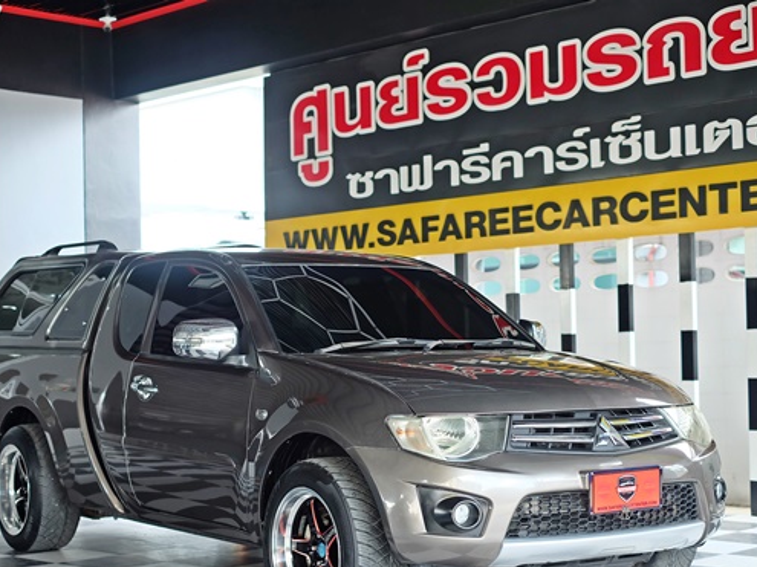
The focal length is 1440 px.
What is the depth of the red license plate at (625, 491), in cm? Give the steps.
Edge pixels: (589, 494), (661, 487)
Physical size: about 26.8 cm
Size in the image = sqrt((661 - 589)^2 + (494 - 487)^2) = 72 px
Depth = focal length * physical size / size in the image = 1440 * 26.8 / 72 = 536.0 cm
